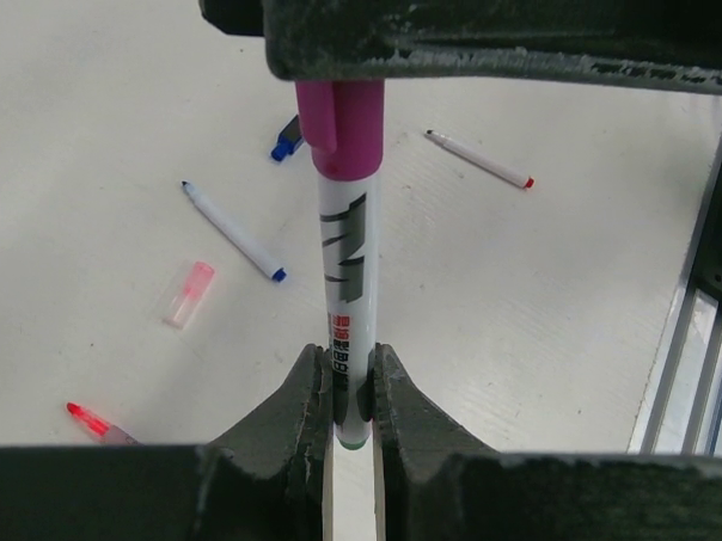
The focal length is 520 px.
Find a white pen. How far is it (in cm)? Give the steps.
Location: (233, 232)
Endpoints: (184, 181), (282, 280)
Apparent size = sqrt((282 - 184)^2 + (280 - 181)^2) = 139 px
Real size: about 8.7 cm
Distance from the camera = focal length * real size / apparent size = 520 * 8.7 / 139 = 32.5 cm
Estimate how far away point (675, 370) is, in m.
0.374
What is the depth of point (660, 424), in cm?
35.7
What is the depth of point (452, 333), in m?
0.336
